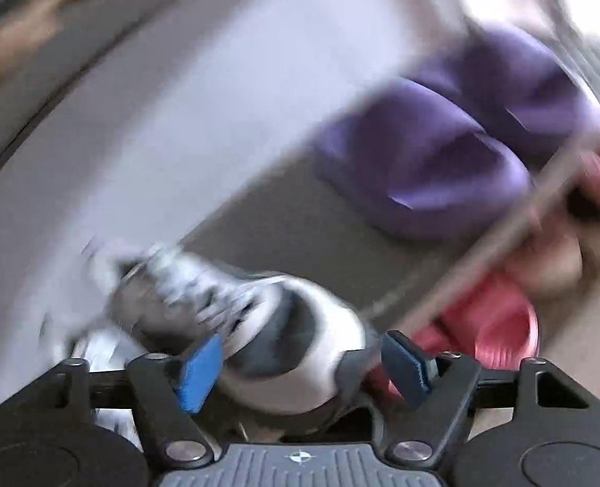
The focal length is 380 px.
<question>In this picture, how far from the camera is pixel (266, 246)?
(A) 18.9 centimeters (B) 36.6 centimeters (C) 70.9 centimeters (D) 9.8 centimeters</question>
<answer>(B) 36.6 centimeters</answer>
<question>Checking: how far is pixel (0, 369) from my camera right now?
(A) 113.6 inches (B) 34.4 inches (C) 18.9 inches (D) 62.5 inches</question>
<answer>(C) 18.9 inches</answer>
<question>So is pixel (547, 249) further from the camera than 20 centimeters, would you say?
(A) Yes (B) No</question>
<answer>(A) Yes</answer>
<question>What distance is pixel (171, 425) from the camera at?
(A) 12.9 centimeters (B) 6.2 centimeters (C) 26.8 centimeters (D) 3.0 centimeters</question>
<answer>(B) 6.2 centimeters</answer>
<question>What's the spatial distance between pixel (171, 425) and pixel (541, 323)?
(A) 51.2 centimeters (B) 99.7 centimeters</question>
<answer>(A) 51.2 centimeters</answer>
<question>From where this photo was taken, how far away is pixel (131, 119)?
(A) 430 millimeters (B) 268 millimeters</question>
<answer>(A) 430 millimeters</answer>
